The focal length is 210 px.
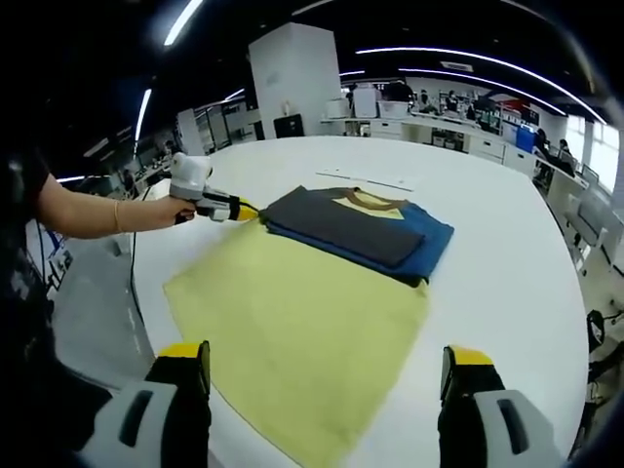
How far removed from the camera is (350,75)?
4054 mm

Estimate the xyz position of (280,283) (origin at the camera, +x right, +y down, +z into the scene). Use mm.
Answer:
(-55, 44, 268)

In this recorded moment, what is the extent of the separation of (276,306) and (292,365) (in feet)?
0.26

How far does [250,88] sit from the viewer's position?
2636mm

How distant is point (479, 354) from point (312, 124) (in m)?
3.11

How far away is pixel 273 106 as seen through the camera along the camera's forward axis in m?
2.51

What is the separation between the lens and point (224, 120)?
14.102ft

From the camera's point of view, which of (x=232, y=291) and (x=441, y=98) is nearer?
(x=232, y=291)

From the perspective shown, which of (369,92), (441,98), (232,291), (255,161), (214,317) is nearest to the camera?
(214,317)

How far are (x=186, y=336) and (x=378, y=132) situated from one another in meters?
2.48

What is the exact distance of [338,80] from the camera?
2.60m

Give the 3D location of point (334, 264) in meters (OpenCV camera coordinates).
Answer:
(0.018, 0.020, 0.279)

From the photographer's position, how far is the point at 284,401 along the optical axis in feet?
0.50

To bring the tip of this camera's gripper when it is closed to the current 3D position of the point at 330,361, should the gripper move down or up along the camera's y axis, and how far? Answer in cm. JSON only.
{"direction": "down", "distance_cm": 5.3}

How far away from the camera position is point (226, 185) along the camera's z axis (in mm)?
663

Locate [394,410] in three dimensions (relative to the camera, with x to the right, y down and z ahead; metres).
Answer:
(0.064, 0.142, 0.132)

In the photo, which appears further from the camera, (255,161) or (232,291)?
(255,161)

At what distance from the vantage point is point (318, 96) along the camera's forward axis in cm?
247.1

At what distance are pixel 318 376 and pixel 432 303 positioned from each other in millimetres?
152

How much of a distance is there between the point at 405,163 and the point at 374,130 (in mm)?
1856

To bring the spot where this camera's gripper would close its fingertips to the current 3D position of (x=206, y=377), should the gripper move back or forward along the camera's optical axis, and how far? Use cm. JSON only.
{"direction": "back", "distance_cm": 5.2}

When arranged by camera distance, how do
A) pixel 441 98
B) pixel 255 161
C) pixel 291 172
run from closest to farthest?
pixel 291 172 < pixel 255 161 < pixel 441 98

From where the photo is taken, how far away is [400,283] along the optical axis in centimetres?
23.8

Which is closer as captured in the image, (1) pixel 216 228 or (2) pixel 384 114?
(1) pixel 216 228

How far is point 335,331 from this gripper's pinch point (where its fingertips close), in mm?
83

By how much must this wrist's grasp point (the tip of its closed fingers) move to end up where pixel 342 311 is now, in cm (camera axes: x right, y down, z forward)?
(1.2, 1.3, 9.5)

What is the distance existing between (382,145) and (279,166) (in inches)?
17.77
